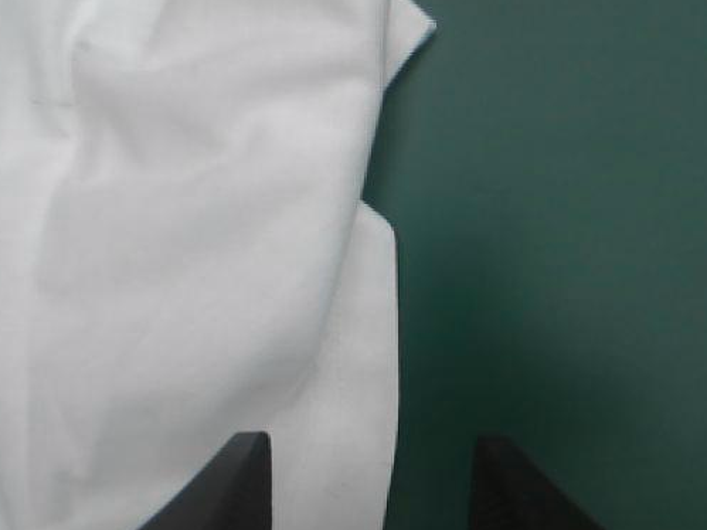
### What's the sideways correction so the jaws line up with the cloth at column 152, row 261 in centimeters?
5.5 centimeters left

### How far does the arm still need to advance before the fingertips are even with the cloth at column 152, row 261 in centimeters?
6.9 centimeters

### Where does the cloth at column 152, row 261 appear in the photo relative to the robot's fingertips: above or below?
above

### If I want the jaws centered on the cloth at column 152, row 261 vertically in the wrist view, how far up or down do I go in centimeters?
1.9 centimeters up

